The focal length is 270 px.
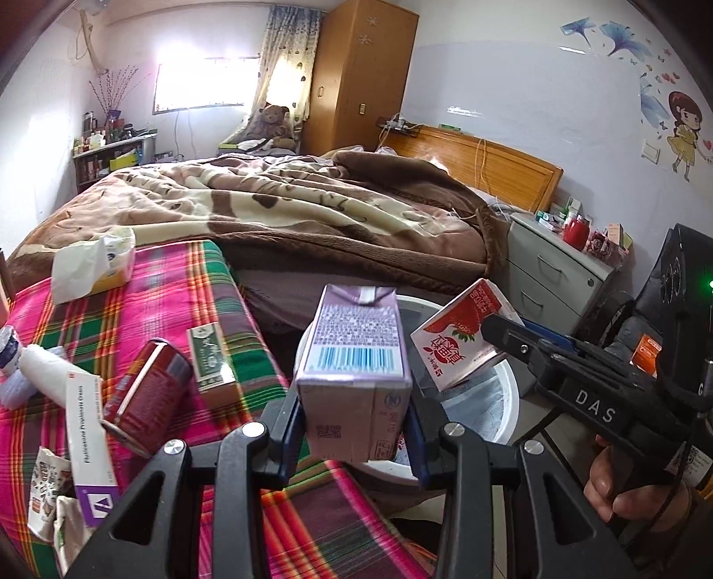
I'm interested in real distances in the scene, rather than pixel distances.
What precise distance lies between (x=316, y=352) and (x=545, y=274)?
0.917m

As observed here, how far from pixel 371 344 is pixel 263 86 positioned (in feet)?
8.882

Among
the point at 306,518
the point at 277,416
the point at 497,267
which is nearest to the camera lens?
the point at 277,416

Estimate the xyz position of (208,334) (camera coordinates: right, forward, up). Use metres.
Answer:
(-0.126, 0.216, -0.024)

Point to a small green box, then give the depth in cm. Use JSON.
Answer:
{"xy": [208, 356], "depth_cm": 20.0}

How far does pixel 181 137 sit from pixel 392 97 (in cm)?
191.3

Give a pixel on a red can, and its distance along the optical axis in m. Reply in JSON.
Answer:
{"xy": [144, 396], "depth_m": 0.142}

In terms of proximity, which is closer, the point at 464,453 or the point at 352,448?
the point at 464,453

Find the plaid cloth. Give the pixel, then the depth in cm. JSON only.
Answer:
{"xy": [156, 284], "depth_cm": 30.3}

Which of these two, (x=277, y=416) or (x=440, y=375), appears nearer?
(x=277, y=416)

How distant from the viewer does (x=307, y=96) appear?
1.980m

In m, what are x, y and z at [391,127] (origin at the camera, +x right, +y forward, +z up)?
(0.273, 1.616, 1.262)

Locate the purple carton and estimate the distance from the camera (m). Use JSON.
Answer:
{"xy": [354, 356], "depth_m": 0.093}

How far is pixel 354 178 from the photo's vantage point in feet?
3.748

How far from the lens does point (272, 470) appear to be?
0.213 ft

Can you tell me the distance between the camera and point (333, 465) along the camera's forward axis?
0.180 meters

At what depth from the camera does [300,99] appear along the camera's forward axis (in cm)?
199.3

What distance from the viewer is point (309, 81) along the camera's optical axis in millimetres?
1895

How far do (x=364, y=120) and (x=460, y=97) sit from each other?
0.773m

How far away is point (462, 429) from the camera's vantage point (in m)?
0.076

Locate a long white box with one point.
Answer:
[87,437]

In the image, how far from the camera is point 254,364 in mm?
242
